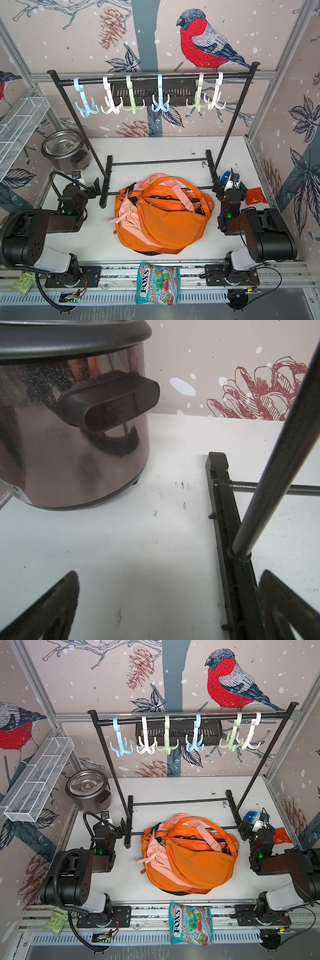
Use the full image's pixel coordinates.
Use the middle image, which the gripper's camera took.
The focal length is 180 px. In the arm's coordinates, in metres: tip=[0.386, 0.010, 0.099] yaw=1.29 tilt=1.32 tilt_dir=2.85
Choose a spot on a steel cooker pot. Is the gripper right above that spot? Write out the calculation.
Steel cooker pot: pixel (37, 430)
Where the gripper would land: (165, 622)
Offset right in the picture ~ -0.100 m
Offset up in the picture ~ 0.087 m
Picture right, in the arm's axes = (cos(yaw), sin(yaw)) = (cos(1.29), sin(1.29)) = (0.277, 0.961)
Picture up, in the arm's axes = (-sin(yaw), cos(yaw)) = (-0.961, 0.277)
Move = offset right * picture right + offset up * picture up = -0.100 * (0.277, 0.961) + 0.087 * (-0.961, 0.277) = (-0.111, -0.072) m
New position = tip + move = (0.386, 0.010) + (-0.111, -0.072) = (0.275, -0.062) m
Length of the move = sqrt((-0.111)**2 + (-0.072)**2) = 0.132 m
Lined up (within 0.02 m)? 0.132 >= 0.02, so no
